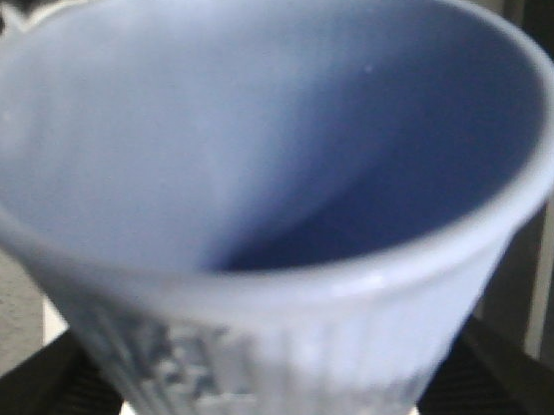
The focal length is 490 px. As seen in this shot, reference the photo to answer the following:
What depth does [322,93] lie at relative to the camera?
0.359 feet

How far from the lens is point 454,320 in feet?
0.240

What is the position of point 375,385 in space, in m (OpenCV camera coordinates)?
(0.014, 0.026, 0.072)

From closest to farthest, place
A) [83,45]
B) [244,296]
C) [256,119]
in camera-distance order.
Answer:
[244,296] < [83,45] < [256,119]

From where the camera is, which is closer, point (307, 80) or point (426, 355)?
point (426, 355)

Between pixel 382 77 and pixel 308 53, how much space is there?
1.7cm

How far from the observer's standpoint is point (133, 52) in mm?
97

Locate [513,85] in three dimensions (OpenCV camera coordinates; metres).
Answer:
(0.036, -0.019, 0.074)

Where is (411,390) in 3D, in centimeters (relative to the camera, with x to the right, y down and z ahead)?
(2.2, 3.0, 8.2)

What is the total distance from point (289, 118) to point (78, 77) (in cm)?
4.7

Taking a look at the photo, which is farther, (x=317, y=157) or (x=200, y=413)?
(x=317, y=157)

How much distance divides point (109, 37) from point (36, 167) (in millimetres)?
30

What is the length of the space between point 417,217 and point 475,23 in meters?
0.039

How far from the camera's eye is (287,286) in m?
0.047

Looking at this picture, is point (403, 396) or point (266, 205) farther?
point (266, 205)

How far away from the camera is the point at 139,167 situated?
107 mm

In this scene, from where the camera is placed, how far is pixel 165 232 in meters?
0.117

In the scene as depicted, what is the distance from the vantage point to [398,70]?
9.7cm

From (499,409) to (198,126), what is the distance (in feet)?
0.266

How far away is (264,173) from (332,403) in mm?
65

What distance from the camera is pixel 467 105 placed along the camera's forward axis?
8.4 centimetres

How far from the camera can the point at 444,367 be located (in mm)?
93

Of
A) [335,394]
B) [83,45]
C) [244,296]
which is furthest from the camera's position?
[83,45]
